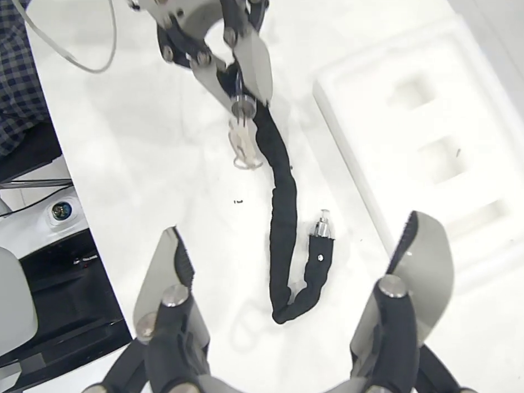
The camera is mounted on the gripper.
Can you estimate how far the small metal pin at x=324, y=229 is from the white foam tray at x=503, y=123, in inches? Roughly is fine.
Roughly 10 inches.

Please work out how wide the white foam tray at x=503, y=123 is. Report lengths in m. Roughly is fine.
Roughly 0.23 meters.

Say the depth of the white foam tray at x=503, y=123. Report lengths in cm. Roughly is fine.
Roughly 32 centimeters.

